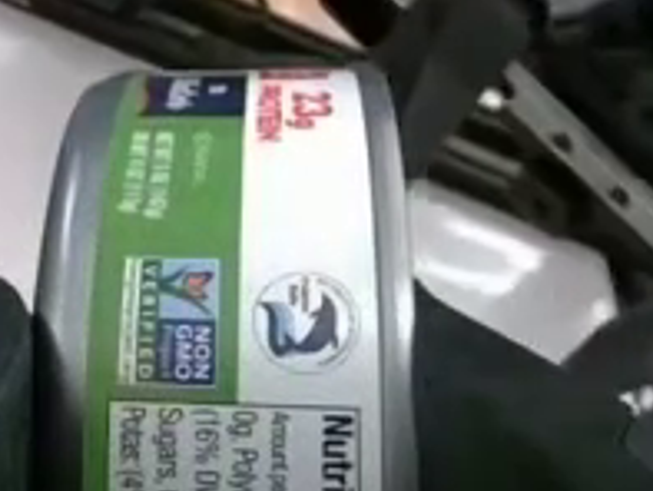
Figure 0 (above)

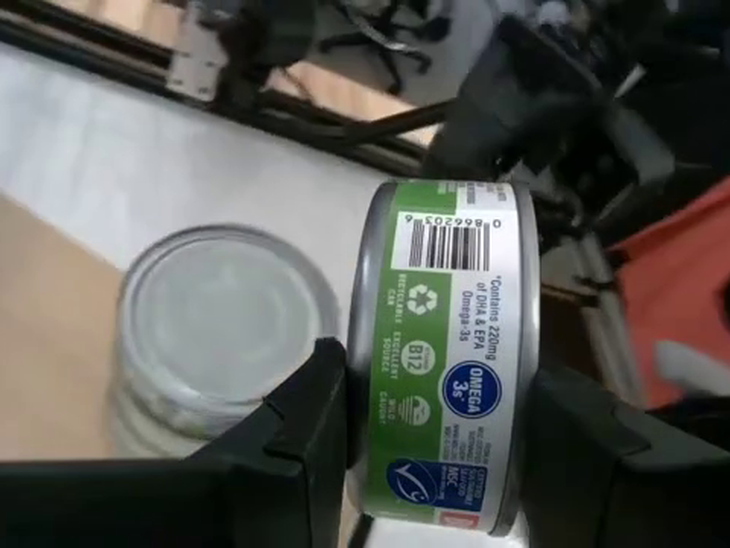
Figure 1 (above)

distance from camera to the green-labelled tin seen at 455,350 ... 3 inches
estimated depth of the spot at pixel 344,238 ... 25 inches
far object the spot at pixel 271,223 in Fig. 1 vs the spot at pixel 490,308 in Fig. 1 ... the spot at pixel 271,223 in Fig. 1
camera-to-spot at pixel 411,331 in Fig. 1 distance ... 3 inches
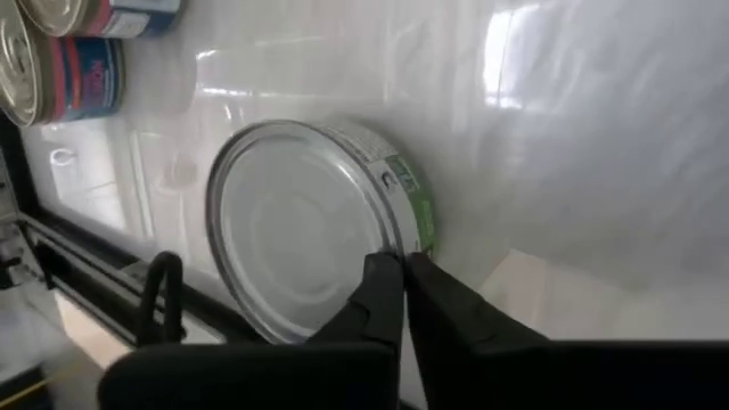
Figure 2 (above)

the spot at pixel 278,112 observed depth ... 6 inches
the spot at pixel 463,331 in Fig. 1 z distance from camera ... 3 inches
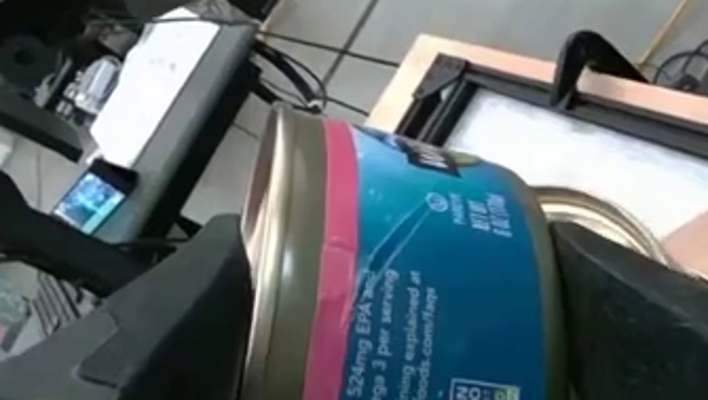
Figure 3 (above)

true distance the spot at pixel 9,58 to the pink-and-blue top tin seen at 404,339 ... 9 inches
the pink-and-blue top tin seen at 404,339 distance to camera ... 3 inches
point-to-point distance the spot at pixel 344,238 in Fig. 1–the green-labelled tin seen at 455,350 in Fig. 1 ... 22 inches
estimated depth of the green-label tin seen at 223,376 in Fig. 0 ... 3 inches
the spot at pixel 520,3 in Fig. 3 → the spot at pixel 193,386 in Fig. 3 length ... 91 inches
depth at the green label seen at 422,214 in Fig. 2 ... 5 inches
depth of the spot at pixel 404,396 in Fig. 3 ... 3 inches
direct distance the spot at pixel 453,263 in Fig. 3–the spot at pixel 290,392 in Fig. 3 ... 1 inch
